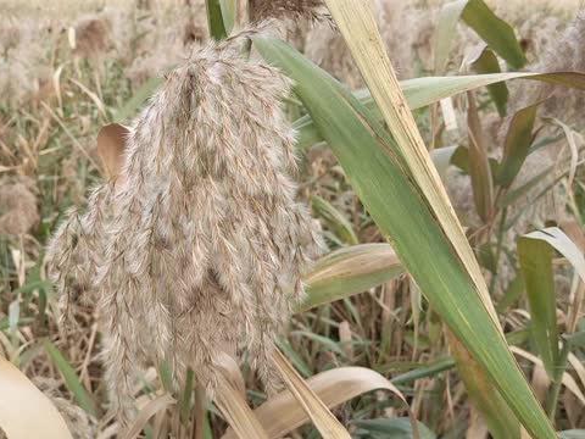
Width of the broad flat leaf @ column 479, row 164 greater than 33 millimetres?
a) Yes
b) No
b

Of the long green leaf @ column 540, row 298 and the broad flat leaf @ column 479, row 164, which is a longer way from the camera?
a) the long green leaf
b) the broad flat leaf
b

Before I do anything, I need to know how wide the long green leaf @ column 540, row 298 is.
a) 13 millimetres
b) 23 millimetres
b

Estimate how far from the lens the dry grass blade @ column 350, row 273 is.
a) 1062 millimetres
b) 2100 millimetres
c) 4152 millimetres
a

